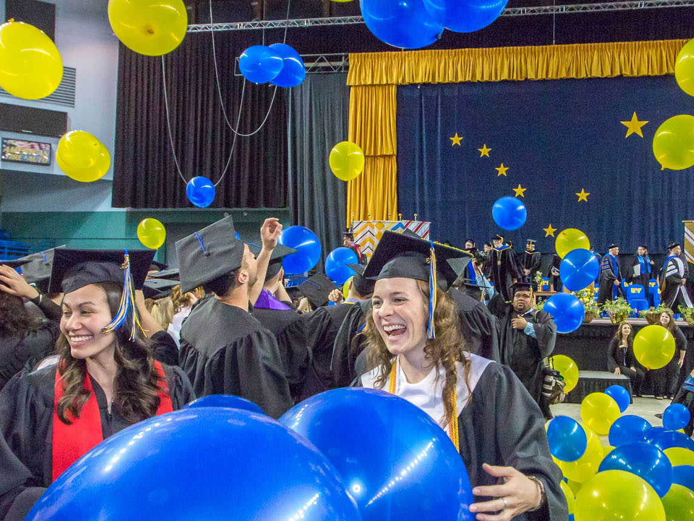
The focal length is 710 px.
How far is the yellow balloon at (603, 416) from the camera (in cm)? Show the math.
Edges: (584, 398), (614, 421)
Real size ≈ 26.2 cm
Apparent size = √((614 − 584)² + (421 − 398)²) = 38 px
Distance from the camera = focal length × real size / apparent size = 710 × 26.2 / 38 = 489.5 cm
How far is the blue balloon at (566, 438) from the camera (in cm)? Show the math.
Edges: (566, 415), (566, 461)
Real size ≈ 24.1 cm
Apparent size = 461 − 415 = 46 px
Distance from the camera = focal length × real size / apparent size = 710 × 24.1 / 46 = 372.0 cm
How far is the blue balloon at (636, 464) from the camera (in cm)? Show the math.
Edges: (606, 455), (671, 484)
Real size ≈ 33.1 cm
Apparent size = √((671 − 606)² + (484 − 455)²) = 71 px
Distance from the camera = focal length × real size / apparent size = 710 × 33.1 / 71 = 331.0 cm
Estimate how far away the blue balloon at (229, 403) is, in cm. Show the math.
Edges: (184, 406), (264, 411)
Real size ≈ 18.9 cm
Apparent size = √((264 − 184)² + (411 − 406)²) = 80 px
Distance from the camera = focal length × real size / apparent size = 710 × 18.9 / 80 = 167.7 cm
